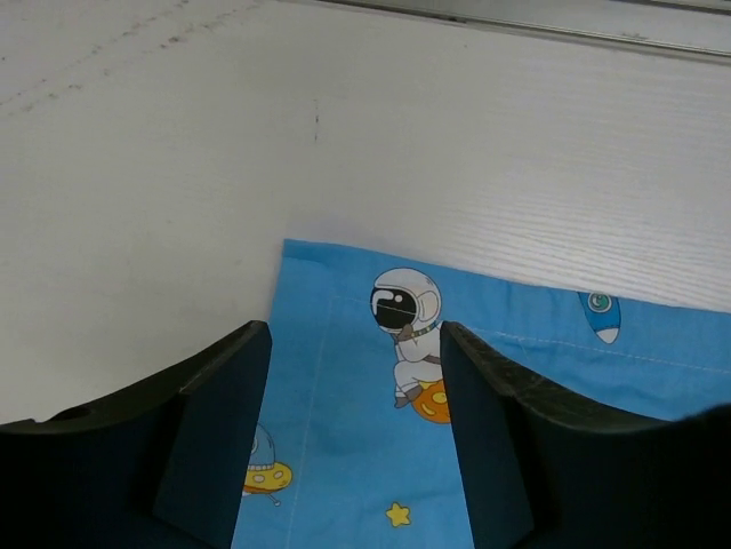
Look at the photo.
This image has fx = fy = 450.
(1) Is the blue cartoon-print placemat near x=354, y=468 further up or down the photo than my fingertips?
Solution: down
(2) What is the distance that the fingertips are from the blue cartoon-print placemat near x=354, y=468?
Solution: 11.7 centimetres
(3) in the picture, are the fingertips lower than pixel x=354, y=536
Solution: no
